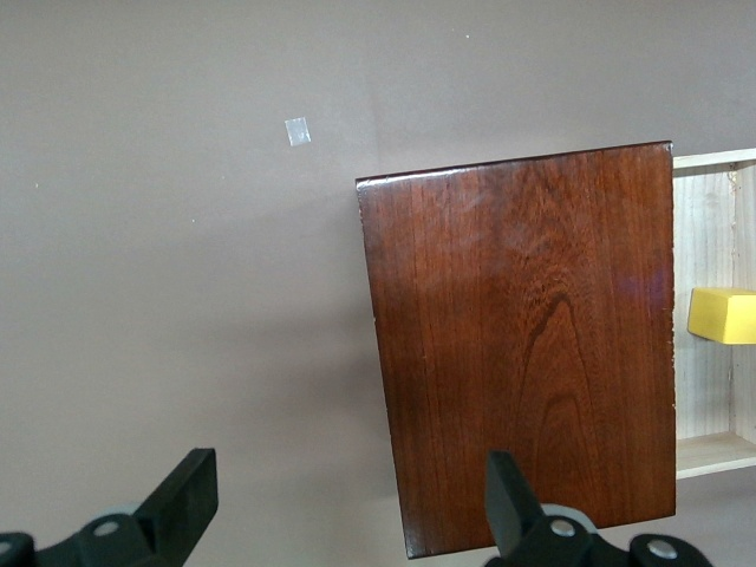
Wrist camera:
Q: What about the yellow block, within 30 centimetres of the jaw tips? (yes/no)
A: No.
